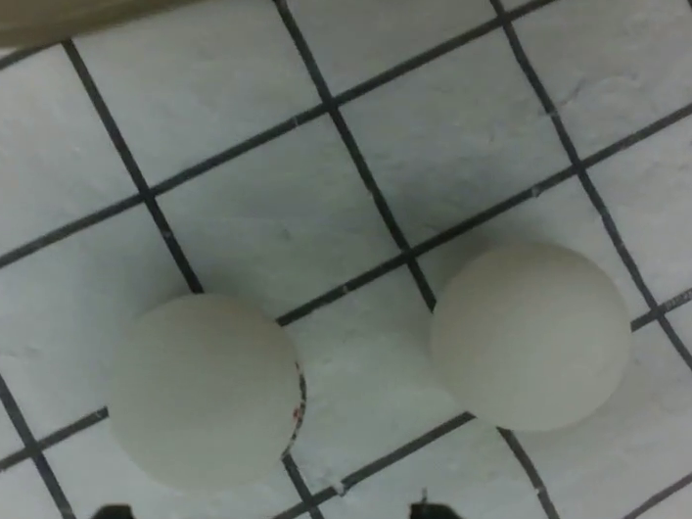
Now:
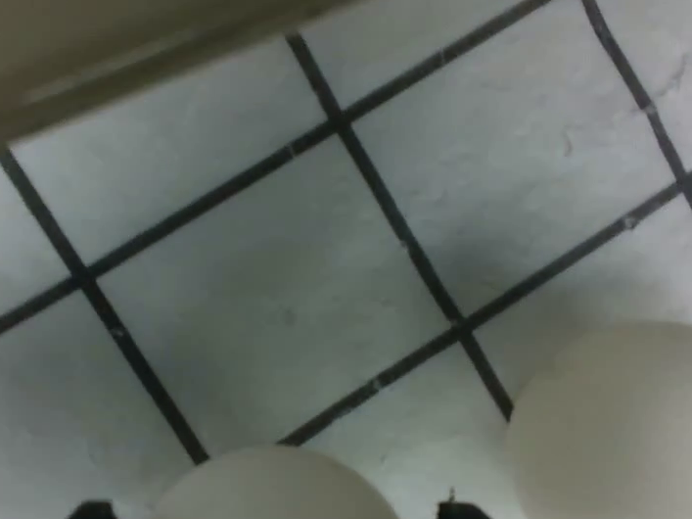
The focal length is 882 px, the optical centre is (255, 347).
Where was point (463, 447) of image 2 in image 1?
[406, 339]
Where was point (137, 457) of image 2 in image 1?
[174, 321]
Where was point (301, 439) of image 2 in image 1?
[289, 320]
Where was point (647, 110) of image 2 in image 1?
[551, 114]
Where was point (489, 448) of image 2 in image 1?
[425, 342]
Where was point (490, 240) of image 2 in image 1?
[433, 195]
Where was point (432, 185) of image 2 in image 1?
[392, 153]
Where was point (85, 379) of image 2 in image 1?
[142, 263]
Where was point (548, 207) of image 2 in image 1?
[476, 176]
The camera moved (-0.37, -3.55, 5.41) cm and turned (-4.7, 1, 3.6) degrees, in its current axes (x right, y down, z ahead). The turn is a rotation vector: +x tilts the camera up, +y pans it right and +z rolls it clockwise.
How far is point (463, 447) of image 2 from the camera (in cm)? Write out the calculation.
Same point in image 1: (406, 339)
Lens distortion: small
Corrected for the turn = (406, 339) rotated by (4.7, -1, -3.6) degrees = (388, 258)
Parallax in y = 258 − 447 = -189 px
Pixels from centre = 258 − 347 = -89 px
Depth = (focal length × move down − pixels from centre × move ahead) ÷ parallax = (882 × (-3.55) − (-89) × 5.41) ÷ (-189) = (-3131.1 − (-481.49)) ÷ (-189) = -2649.61 ÷ (-189) = 14.0 cm
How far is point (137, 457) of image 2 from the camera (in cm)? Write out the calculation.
Same point in image 1: (174, 321)
Lens distortion: small
Corrected for the turn = (174, 321) rotated by (4.7, -1, -3.6) degrees = (154, 254)
Parallax in y = 254 − 457 = -203 px
Pixels from centre = 254 − 347 = -93 px
Depth = (focal length × move down − pixels from centre × move ahead) ÷ parallax = (882 × (-3.55) − (-93) × 5.41) ÷ (-203) = (-3131.1 − (-503.13)) ÷ (-203) = -2627.97 ÷ (-203) = 12.9 cm
